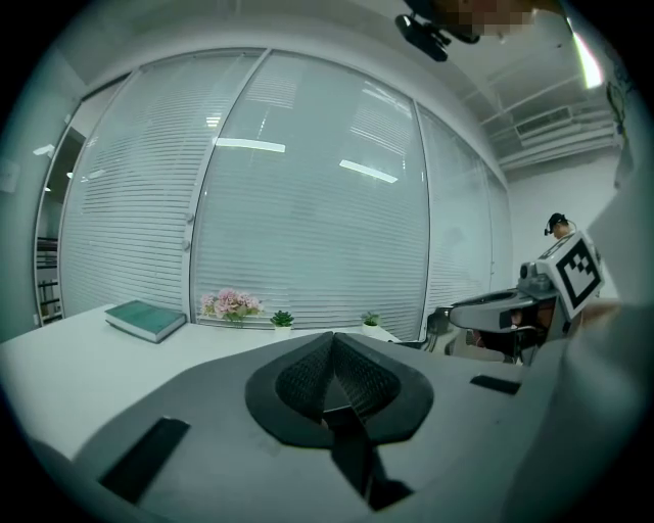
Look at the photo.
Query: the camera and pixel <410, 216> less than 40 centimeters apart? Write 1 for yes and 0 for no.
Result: 0
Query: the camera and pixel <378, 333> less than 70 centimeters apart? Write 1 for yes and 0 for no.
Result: 1
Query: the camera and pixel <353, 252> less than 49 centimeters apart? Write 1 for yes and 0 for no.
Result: 0
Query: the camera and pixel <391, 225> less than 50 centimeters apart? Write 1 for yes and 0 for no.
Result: 0
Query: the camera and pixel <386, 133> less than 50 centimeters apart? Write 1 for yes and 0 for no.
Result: 0
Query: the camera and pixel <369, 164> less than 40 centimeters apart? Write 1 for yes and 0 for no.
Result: 0
